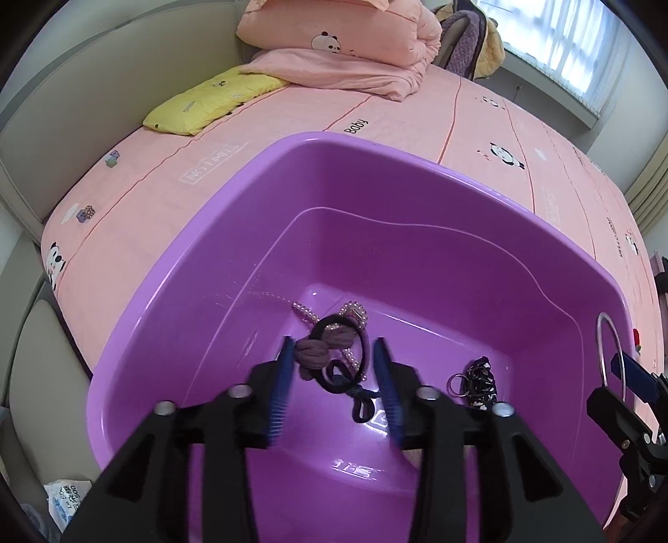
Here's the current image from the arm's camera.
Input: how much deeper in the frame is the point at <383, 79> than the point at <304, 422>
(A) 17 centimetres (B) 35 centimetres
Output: B
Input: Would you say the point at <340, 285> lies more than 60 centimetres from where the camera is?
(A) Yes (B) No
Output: B
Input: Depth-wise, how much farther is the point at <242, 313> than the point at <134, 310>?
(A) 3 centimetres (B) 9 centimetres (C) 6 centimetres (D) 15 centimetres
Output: B
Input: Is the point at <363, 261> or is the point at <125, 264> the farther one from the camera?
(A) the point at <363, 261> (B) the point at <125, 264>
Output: B
